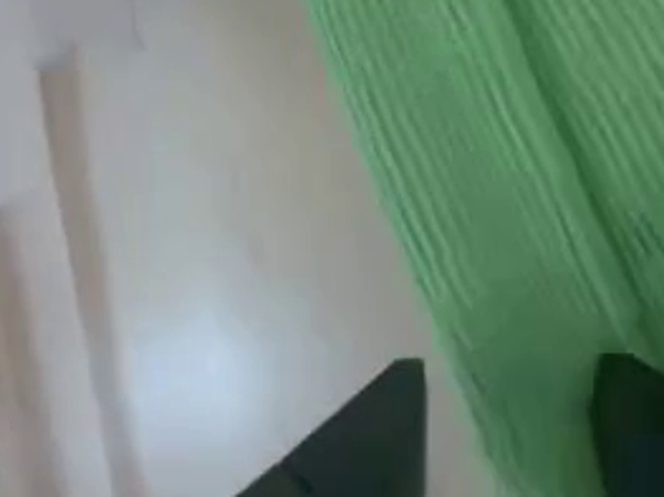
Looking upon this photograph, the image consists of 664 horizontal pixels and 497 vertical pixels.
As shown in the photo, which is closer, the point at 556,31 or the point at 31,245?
the point at 556,31

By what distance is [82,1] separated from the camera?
191 mm

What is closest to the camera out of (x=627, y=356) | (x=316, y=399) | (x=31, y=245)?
(x=627, y=356)

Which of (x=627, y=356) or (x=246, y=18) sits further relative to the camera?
(x=246, y=18)

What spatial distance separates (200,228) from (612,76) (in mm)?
88

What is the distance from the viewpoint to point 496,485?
0.123 m

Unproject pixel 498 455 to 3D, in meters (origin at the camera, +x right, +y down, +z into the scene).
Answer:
(0.025, 0.031, 0.121)

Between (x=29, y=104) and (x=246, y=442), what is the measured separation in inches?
3.95

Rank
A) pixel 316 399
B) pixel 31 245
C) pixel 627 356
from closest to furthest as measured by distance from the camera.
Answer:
1. pixel 627 356
2. pixel 316 399
3. pixel 31 245

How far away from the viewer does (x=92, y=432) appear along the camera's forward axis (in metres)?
0.185

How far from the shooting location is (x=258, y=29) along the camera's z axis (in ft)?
0.519

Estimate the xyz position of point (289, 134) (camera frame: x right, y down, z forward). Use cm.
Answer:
(-0.7, -2.1, 15.3)

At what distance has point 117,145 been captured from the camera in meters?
0.183

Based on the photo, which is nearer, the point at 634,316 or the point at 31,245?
the point at 634,316

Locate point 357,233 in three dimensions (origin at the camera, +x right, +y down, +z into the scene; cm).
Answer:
(0.5, -0.3, 14.3)

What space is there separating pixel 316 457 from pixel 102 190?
0.409 feet

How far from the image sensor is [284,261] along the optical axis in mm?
153

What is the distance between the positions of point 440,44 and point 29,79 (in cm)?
11.7

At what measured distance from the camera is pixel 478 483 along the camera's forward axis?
12.5 centimetres

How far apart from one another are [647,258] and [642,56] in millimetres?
28

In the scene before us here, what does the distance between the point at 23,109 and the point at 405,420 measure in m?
0.153

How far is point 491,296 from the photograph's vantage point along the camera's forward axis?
0.392 feet

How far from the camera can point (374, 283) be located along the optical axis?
14.0 centimetres
